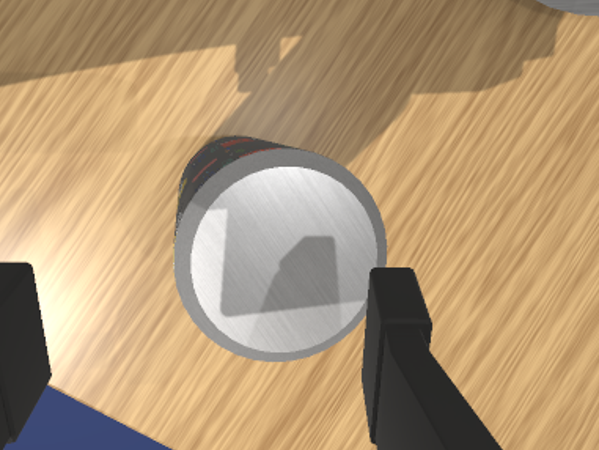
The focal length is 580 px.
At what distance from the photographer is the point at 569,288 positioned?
0.312m

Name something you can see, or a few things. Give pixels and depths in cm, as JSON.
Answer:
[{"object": "can", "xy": [274, 247], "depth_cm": 13.8}]

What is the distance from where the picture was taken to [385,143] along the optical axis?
27.9cm

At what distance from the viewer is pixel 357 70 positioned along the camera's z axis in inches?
10.61

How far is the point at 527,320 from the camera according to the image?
0.310 m

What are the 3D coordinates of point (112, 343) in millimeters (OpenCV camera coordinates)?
(-84, 53, 270)

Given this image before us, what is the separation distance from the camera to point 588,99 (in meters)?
0.296

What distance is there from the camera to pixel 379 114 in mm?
275

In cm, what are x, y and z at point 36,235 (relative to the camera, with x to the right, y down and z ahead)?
(-11.4, 0.4, 25.6)

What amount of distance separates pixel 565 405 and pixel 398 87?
19.7 centimetres

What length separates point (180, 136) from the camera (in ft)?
0.851

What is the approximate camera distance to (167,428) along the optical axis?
0.282m
